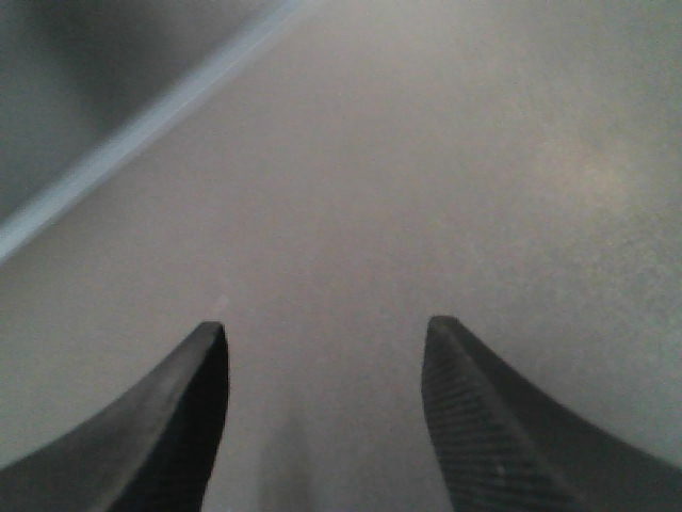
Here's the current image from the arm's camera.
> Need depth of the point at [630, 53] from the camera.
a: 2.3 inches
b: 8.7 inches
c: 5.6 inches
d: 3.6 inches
b
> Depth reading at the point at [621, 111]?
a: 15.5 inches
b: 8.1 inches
b
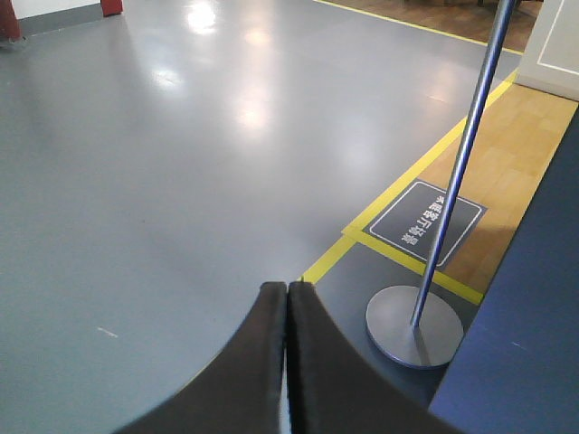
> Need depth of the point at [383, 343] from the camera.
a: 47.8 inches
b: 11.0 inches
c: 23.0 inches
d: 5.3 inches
a
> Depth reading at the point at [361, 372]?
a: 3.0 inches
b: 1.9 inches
a
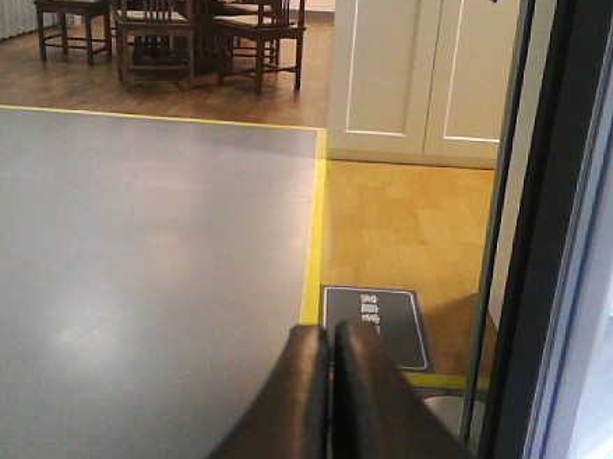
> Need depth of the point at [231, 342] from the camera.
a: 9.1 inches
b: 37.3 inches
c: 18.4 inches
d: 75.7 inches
d
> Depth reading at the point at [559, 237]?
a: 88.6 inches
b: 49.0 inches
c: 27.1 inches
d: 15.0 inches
c
